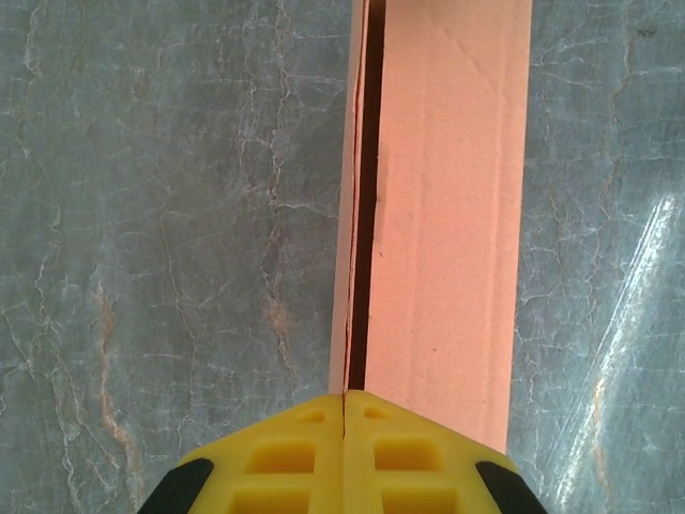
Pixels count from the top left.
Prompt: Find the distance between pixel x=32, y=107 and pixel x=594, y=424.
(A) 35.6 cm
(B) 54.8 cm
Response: A

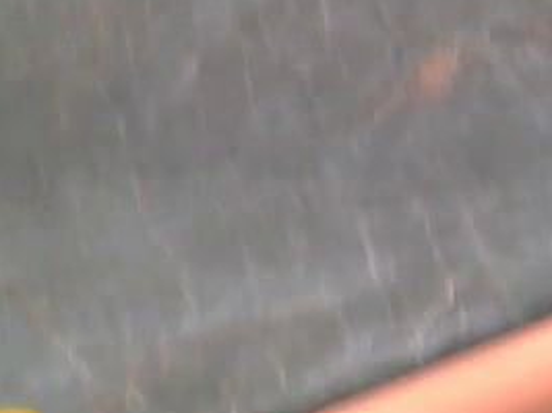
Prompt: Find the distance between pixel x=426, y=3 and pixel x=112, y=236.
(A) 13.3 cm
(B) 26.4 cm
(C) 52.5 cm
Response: A

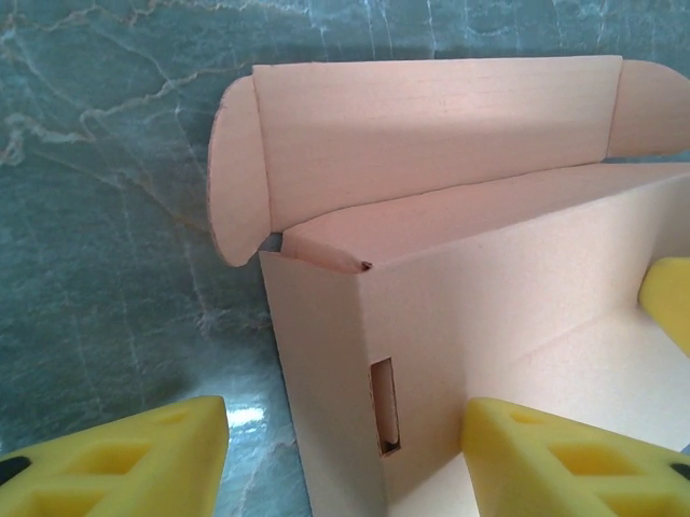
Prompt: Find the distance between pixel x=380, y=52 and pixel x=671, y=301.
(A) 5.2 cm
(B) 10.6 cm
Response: B

